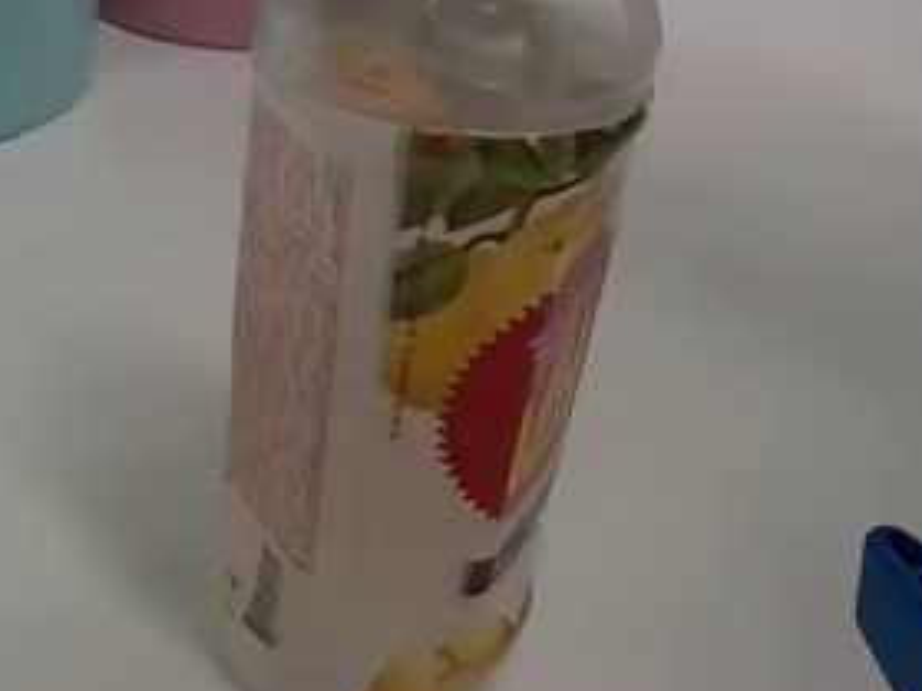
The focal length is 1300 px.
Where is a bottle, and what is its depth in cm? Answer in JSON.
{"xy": [447, 90], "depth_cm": 19.1}
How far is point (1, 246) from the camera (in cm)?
40.7
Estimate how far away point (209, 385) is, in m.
0.359
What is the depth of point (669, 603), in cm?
30.5
